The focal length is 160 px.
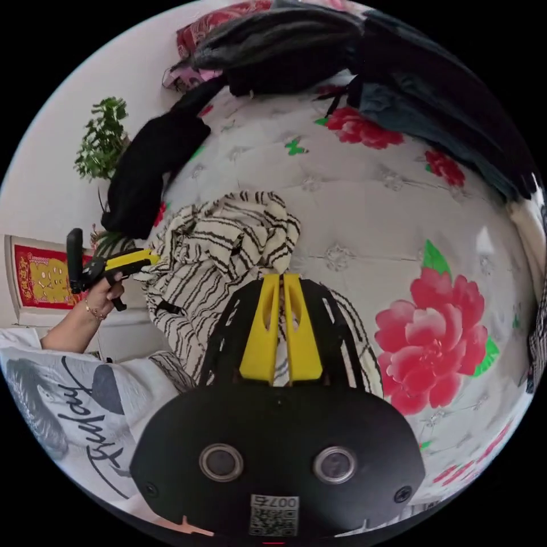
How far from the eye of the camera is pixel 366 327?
0.154m

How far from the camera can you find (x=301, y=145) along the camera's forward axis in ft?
0.654

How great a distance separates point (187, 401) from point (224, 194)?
288 mm

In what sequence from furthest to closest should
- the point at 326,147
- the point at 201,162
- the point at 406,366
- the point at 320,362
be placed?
the point at 201,162
the point at 326,147
the point at 406,366
the point at 320,362

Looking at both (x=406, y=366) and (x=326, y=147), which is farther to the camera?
(x=326, y=147)

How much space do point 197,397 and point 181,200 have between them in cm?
38.1

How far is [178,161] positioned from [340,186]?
1.281 ft

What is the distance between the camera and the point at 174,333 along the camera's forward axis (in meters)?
0.207

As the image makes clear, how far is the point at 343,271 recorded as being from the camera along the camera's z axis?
0.552ft

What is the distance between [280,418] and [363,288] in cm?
15.5

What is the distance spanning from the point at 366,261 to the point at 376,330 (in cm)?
7.7

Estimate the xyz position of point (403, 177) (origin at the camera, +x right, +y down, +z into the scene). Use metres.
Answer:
(0.167, -0.133, 0.142)

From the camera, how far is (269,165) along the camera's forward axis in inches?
8.52

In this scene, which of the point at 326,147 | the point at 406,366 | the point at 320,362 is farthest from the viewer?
the point at 326,147

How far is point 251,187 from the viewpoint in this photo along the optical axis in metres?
0.225

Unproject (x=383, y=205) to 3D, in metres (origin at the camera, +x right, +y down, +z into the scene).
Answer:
(0.128, -0.088, 0.154)

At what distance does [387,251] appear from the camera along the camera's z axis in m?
0.151

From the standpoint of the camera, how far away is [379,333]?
14.7 cm

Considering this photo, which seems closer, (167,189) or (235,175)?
(235,175)

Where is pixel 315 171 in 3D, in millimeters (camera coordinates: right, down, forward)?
(55, -150, 189)

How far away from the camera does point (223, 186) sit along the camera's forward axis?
9.84 inches

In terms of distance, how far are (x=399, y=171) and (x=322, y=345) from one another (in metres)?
0.236

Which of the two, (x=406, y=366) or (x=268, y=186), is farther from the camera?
(x=268, y=186)
